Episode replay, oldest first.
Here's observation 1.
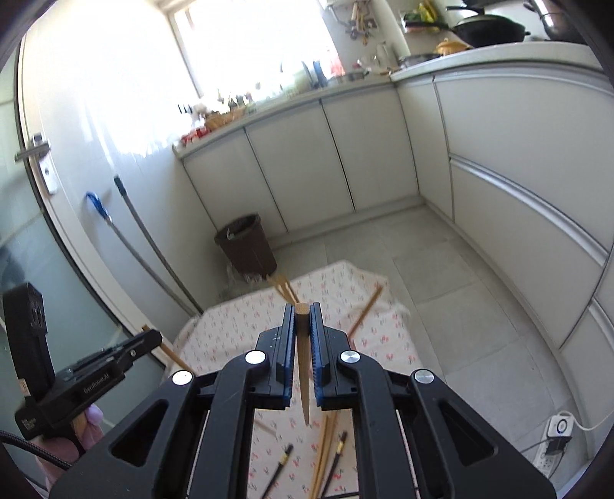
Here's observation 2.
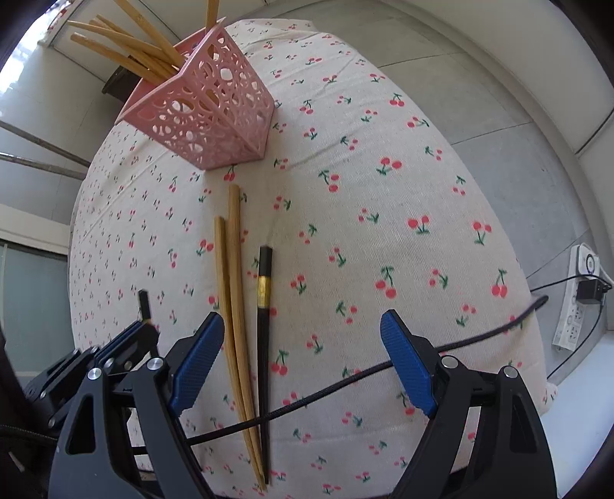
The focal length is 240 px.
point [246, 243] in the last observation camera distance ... 16.9 cm
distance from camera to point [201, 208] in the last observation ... 19.0 cm
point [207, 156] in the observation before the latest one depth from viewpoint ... 111.3 cm
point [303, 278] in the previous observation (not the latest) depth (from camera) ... 67.9 cm
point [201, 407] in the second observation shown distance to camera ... 15.9 cm
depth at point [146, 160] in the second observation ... 24.2 cm
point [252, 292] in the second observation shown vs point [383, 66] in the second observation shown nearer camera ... Point [252, 292] in the second observation shown
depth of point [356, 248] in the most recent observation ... 14.3 cm
